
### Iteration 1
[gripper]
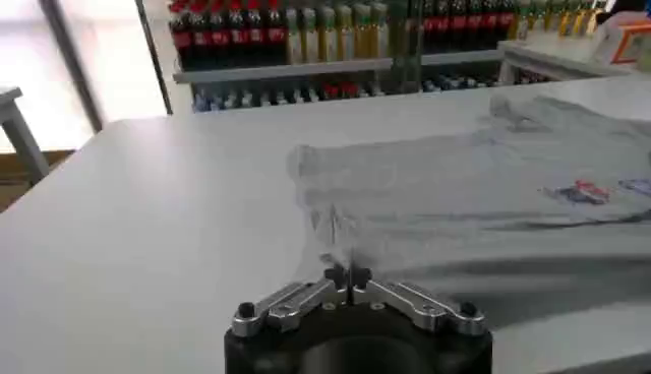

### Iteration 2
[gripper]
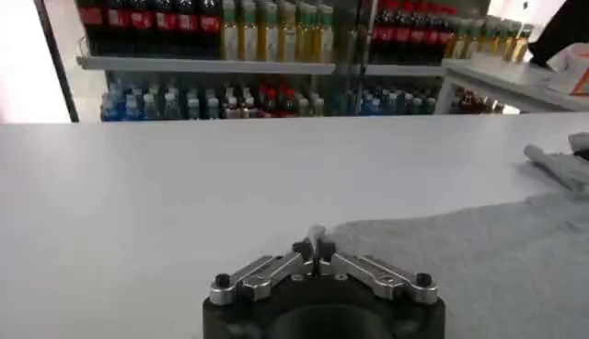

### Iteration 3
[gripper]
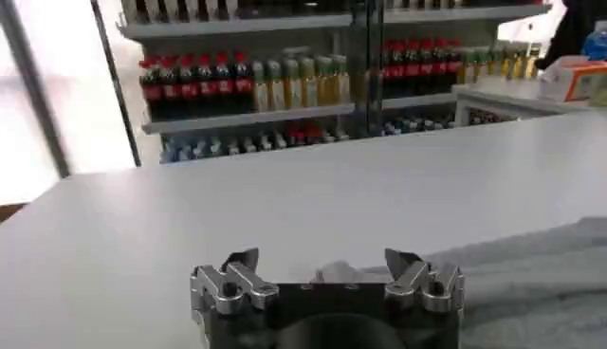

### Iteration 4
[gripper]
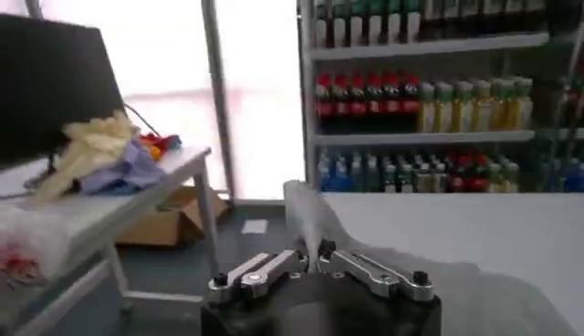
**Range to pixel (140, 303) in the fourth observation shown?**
That's 1455 millimeters.

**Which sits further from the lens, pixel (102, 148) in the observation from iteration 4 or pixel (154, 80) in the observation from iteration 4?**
It's pixel (154, 80) in the observation from iteration 4.

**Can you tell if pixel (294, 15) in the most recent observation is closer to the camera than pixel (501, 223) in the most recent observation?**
No

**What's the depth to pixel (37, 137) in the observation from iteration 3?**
Its depth is about 1799 millimeters.

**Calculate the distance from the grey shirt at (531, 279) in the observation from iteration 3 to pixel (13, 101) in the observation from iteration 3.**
Looks like 2360 millimeters.

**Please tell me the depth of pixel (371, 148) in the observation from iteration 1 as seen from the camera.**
The depth is 479 millimeters.

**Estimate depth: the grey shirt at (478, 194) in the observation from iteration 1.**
That's 360 millimeters.

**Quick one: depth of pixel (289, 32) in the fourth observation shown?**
1829 millimeters from the camera.

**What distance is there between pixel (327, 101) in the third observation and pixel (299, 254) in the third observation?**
It comes to 1163 millimeters.

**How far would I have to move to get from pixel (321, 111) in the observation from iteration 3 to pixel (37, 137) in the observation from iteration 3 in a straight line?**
Looks like 1680 millimeters.

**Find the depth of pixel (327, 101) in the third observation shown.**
Approximately 1387 millimeters.

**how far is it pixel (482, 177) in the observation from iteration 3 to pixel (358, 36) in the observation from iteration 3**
About 999 millimeters apart.

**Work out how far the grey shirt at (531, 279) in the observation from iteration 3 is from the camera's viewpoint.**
Close to 244 millimeters.

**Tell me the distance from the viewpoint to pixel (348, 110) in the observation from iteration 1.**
647 millimeters.

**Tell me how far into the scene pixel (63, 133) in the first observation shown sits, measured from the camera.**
Pixel (63, 133) in the first observation shown sits about 2035 millimeters away.

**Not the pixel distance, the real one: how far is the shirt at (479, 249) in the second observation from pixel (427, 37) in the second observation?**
I'd say 1261 millimeters.

